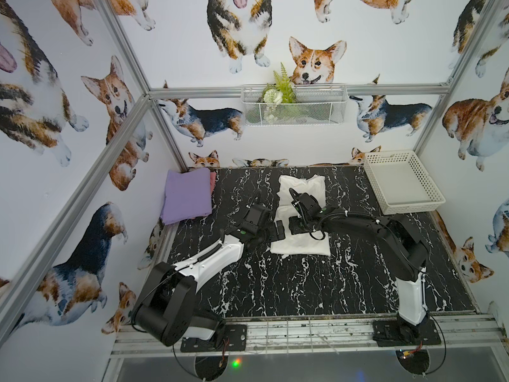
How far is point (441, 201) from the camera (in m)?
1.017
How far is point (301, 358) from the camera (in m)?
0.744
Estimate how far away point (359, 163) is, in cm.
128.2
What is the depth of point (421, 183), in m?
1.139
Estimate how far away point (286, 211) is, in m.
1.012
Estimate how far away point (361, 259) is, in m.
0.923
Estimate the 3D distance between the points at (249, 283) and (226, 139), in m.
0.664
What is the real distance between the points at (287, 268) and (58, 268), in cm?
64.6
